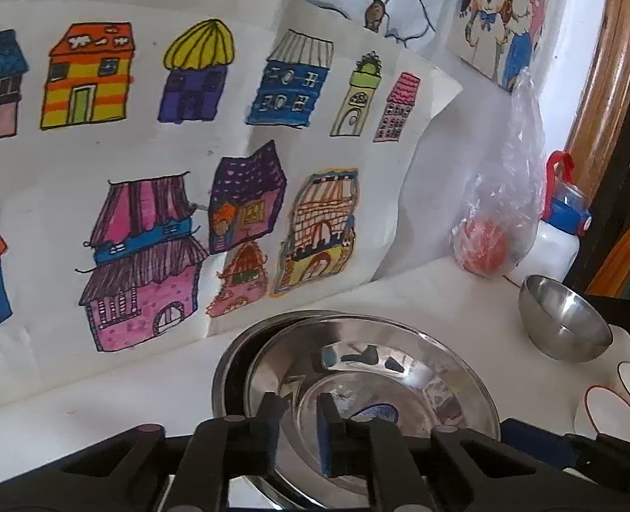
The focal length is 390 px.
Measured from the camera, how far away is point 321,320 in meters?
0.262

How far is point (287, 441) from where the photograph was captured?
179 mm

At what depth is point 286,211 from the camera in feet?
0.867

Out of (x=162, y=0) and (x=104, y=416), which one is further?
(x=104, y=416)

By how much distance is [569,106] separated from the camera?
1.582 ft

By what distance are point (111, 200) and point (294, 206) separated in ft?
0.422

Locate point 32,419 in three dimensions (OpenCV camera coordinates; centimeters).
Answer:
(-15.7, 8.5, 16.0)

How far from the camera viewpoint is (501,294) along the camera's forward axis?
447mm

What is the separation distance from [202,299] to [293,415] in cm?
9.6

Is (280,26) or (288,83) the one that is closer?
(280,26)

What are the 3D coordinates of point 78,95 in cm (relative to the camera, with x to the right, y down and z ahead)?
(-9.8, -7.2, 13.3)

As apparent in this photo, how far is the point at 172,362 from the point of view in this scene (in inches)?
9.18

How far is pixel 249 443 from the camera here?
0.093m

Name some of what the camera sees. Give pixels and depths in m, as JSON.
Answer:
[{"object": "shiny steel plate", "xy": [379, 367], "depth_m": 0.257}]

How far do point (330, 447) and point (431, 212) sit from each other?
0.366 metres

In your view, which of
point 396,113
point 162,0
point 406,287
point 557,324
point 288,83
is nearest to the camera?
point 162,0

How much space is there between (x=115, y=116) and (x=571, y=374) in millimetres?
448

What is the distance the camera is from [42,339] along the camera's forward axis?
171 mm
